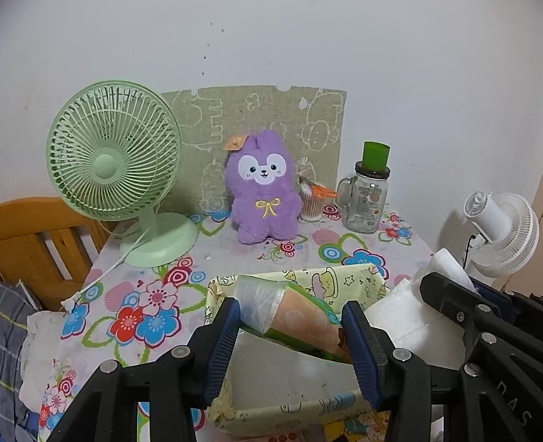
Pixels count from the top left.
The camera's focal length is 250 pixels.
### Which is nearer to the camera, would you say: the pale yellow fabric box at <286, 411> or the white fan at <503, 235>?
pale yellow fabric box

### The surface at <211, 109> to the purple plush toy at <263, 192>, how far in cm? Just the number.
21.1

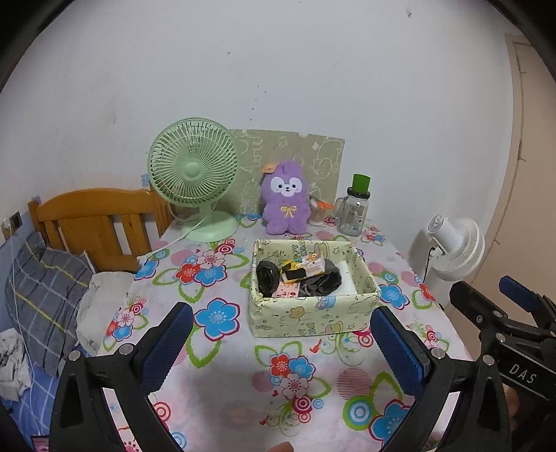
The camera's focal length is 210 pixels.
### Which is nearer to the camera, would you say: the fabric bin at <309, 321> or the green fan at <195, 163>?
fabric bin

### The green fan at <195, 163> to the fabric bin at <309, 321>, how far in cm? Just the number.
37.3

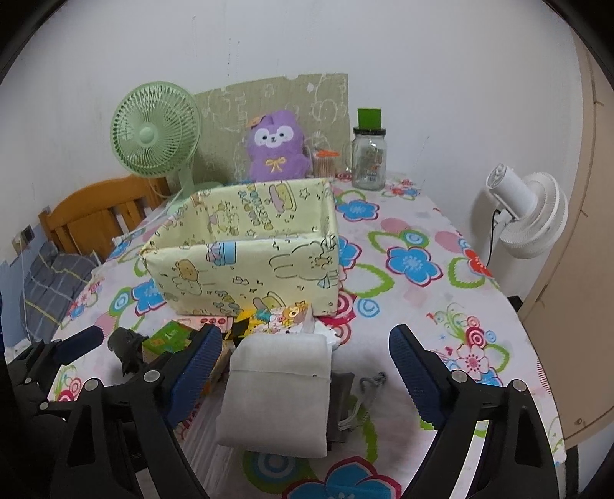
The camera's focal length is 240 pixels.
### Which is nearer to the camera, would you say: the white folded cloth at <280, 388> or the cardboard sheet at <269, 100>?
white folded cloth

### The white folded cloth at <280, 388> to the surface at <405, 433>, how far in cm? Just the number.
11.2

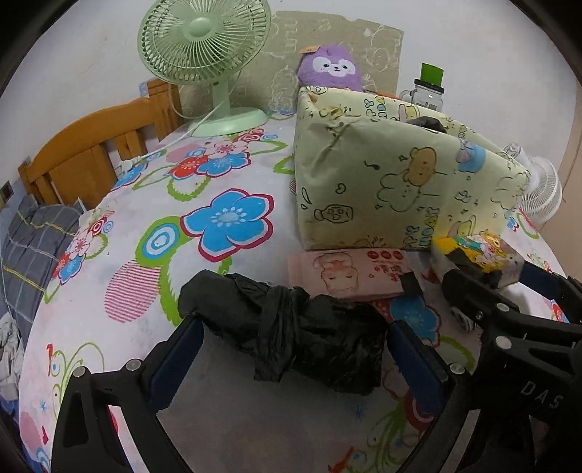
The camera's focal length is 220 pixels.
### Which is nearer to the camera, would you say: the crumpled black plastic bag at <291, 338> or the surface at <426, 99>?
crumpled black plastic bag at <291, 338>

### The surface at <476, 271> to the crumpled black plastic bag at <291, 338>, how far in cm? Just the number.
12.4

